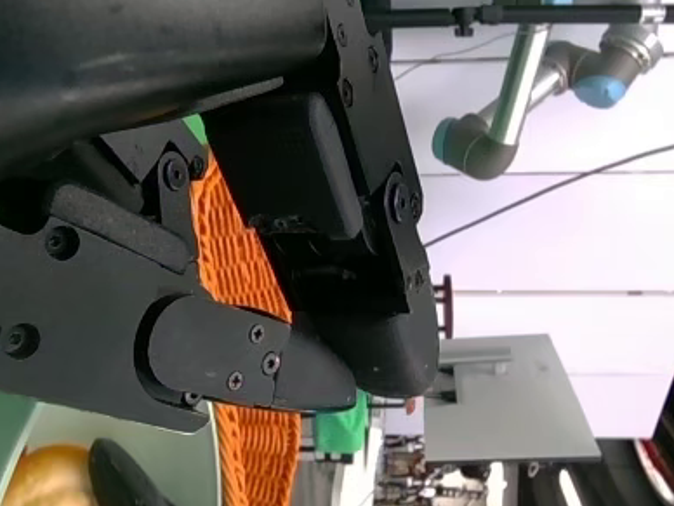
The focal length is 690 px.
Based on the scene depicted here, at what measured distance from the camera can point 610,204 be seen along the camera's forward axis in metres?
2.20

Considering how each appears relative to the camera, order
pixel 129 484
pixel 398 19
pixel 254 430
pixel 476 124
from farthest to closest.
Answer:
1. pixel 476 124
2. pixel 398 19
3. pixel 254 430
4. pixel 129 484

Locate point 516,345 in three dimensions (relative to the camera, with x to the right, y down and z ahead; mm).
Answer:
(480, 245, 1810)

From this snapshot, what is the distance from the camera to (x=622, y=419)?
255.1cm

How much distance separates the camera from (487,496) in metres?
6.23

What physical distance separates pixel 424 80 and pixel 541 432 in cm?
114.4

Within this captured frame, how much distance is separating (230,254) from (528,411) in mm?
1192

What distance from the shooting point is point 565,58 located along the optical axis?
5.825 feet

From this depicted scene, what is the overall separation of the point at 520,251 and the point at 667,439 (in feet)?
14.91

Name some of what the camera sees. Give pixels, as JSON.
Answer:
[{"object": "basket", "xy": [256, 472]}]

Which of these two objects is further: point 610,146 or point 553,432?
point 610,146

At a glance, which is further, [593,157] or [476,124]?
[593,157]

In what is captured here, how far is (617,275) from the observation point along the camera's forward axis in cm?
225.8

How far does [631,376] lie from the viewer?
7.973 ft

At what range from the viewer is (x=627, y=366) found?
240.8 cm

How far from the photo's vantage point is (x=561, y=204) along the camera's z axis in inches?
87.33

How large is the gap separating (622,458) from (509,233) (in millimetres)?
4715

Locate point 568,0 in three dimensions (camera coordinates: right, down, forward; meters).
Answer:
(0.491, -0.533, 1.415)
